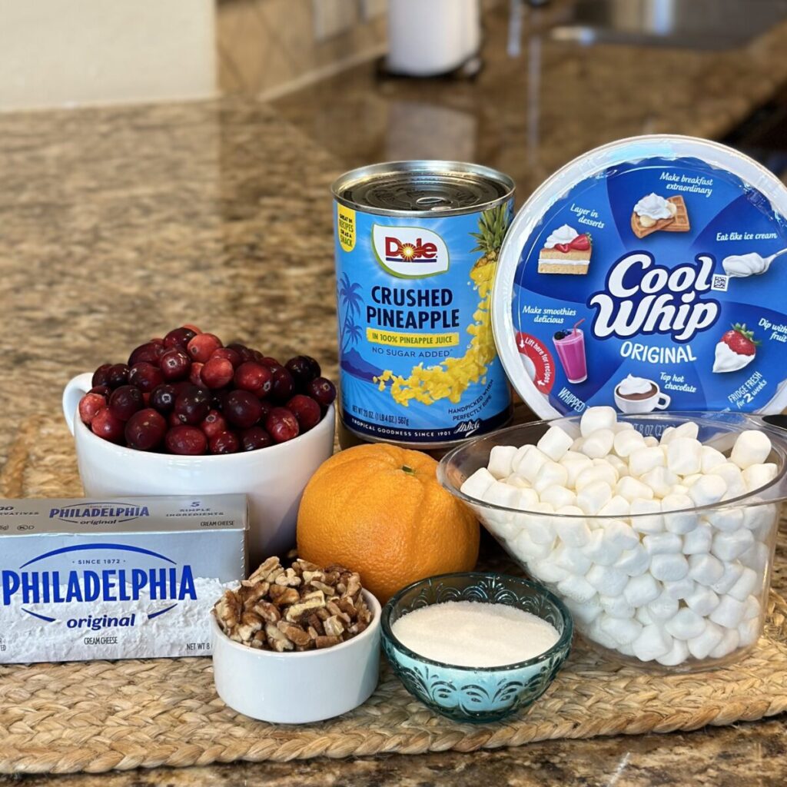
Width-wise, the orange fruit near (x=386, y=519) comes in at 3.1 inches.
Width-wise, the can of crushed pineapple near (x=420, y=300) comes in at 2.8 inches.
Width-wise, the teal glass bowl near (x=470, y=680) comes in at 3.0 inches.
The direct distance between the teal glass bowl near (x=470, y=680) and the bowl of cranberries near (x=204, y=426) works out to 6.9 inches.
